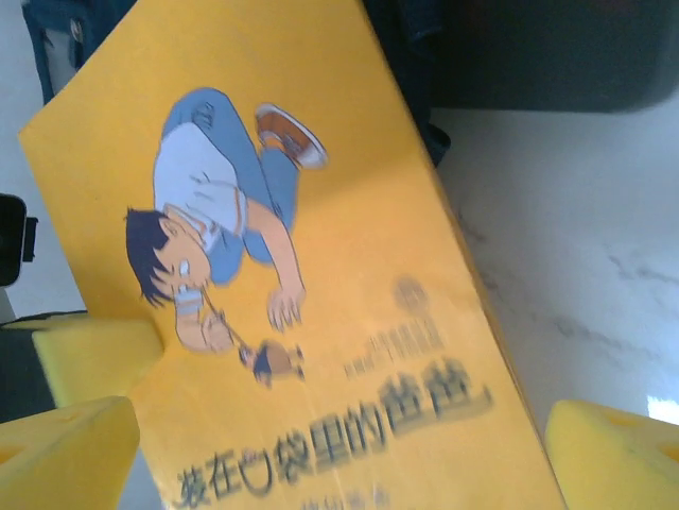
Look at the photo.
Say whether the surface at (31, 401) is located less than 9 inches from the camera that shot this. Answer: Yes.
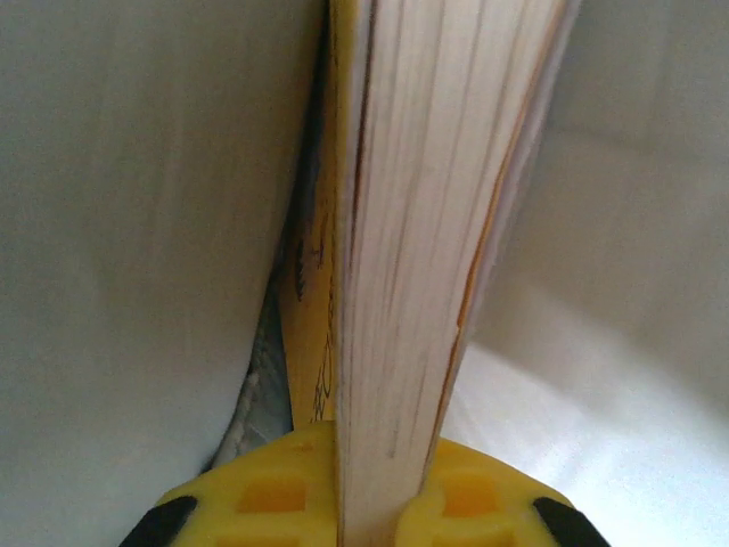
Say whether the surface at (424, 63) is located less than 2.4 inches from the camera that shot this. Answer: Yes.
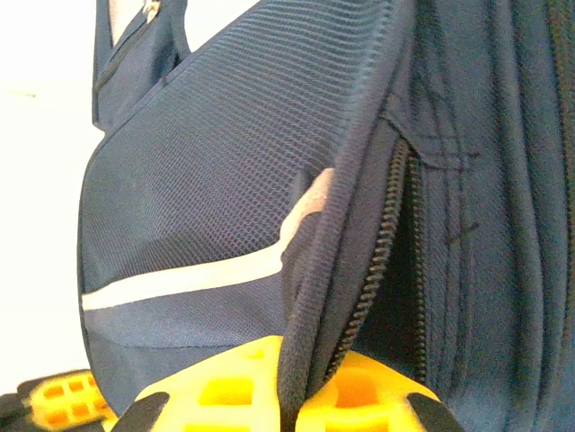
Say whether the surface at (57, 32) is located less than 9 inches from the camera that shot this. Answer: No.
